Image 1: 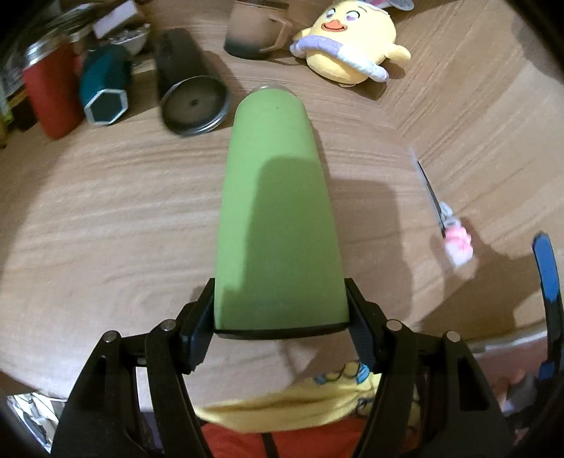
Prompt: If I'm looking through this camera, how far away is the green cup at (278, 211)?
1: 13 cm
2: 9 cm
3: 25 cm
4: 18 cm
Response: 2

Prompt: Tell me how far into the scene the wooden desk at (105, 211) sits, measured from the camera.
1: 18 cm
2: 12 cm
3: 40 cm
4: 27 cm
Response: 2

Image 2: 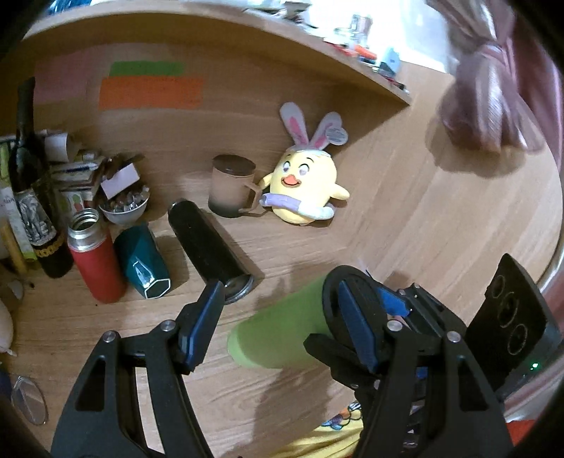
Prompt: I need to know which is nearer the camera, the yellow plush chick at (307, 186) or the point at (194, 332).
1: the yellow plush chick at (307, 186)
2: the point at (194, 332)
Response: 2

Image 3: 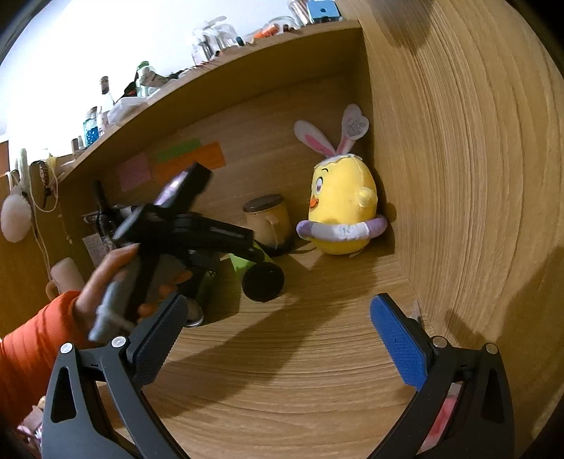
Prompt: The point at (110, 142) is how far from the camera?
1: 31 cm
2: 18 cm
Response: 1

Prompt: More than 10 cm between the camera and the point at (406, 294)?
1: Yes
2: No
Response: 1

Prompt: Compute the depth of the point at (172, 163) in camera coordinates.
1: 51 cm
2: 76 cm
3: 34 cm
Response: 1

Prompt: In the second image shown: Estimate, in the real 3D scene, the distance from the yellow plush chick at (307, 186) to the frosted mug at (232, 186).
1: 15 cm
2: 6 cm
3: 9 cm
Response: 1

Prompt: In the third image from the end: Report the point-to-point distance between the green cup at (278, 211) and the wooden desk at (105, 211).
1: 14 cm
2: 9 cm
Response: 1

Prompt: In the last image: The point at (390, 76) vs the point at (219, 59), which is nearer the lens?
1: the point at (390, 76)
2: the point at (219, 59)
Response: 1

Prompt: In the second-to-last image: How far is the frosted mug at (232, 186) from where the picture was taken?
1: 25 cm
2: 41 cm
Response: 2

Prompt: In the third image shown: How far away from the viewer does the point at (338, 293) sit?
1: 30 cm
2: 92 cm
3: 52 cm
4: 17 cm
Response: 1

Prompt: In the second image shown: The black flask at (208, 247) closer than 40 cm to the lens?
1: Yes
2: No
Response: 1

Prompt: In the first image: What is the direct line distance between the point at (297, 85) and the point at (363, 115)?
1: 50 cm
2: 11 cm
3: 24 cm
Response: 2

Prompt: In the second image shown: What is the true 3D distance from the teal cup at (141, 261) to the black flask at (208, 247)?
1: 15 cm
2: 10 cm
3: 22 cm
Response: 2

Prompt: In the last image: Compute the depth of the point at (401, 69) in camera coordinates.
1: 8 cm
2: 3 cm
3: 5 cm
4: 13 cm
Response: 4

